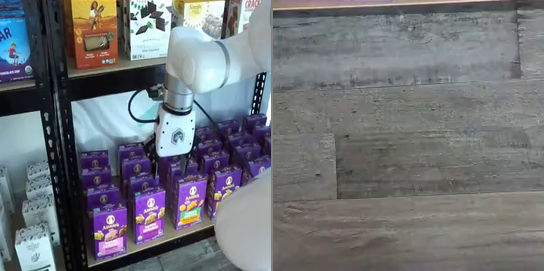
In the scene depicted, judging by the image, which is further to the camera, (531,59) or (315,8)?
(531,59)

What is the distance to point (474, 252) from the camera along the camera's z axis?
0.695 m

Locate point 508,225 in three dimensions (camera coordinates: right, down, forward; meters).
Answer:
(0.123, 0.111, 0.695)

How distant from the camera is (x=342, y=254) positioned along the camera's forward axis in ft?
2.311

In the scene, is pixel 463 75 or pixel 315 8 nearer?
pixel 315 8

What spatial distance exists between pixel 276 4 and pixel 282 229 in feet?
0.922

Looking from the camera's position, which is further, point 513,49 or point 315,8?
point 513,49

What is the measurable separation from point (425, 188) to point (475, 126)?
101 mm

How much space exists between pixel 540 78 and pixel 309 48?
11.80 inches

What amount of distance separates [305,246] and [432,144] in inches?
8.12

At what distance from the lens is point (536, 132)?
70.1 cm

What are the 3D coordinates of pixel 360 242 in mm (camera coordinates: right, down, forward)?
(-61, 135, 704)

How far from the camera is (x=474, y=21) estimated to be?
716 millimetres

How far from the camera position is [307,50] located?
0.726 m

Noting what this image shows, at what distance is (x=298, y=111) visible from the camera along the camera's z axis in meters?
0.720

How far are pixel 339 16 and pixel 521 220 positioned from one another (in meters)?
0.349

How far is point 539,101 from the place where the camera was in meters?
0.704

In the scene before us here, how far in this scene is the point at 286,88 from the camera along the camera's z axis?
723mm

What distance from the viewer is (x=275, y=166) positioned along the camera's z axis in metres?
0.716

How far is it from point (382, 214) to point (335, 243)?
7.0 centimetres

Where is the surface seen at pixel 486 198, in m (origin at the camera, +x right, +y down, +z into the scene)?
(0.097, 0.078, 0.698)
